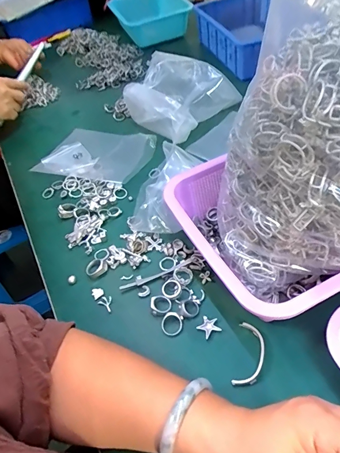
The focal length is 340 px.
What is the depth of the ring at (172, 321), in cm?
37.6
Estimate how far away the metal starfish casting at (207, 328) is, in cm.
37.1
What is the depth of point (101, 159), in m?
0.59
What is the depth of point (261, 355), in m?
0.34
